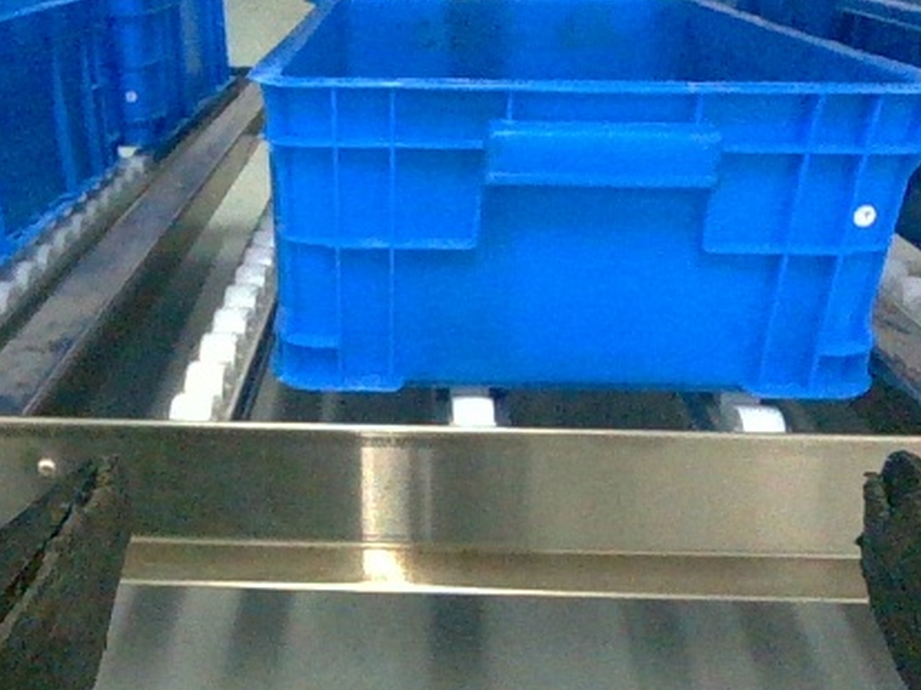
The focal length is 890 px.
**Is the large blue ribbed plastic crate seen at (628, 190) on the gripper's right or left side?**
right

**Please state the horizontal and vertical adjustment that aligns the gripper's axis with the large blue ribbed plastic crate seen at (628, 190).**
right: 10.0 cm / down: 8.6 cm

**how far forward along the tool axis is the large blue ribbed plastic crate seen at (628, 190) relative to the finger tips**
31.1 cm

